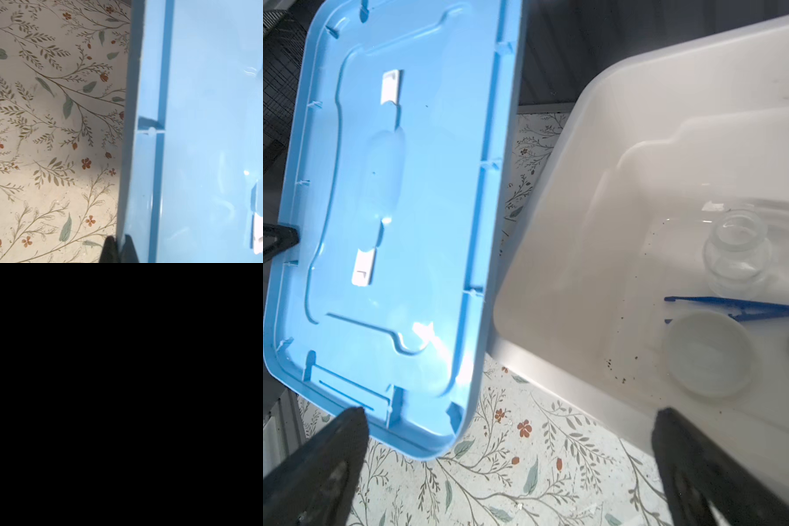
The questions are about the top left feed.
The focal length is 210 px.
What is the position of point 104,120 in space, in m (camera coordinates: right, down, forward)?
(-0.048, -0.018, 0.360)

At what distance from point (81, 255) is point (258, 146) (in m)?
0.265

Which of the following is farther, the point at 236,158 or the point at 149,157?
the point at 236,158

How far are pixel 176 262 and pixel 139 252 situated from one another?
0.093ft

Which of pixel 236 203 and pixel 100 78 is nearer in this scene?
pixel 236 203

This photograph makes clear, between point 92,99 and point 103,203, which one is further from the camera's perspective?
point 92,99

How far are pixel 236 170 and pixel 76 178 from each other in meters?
0.239

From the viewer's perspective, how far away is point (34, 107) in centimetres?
31.7

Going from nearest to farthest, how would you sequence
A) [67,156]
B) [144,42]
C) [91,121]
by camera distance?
1. [144,42]
2. [67,156]
3. [91,121]

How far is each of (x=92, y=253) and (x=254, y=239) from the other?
22.4 cm

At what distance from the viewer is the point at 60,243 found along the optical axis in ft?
0.950

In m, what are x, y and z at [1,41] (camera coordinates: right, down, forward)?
(-0.207, -0.133, 0.320)

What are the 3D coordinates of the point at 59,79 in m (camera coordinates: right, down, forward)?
(-0.121, -0.081, 0.345)

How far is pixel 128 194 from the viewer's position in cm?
8.8

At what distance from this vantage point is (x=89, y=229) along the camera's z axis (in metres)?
0.309

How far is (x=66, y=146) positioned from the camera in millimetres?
323

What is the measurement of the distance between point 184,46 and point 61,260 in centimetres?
29.8

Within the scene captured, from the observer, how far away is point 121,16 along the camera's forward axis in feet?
1.424

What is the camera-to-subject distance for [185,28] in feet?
0.338

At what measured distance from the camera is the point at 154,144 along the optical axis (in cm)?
9.8

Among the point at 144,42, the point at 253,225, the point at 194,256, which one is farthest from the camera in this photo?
the point at 253,225

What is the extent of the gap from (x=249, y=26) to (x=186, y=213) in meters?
0.108

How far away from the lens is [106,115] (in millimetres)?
365
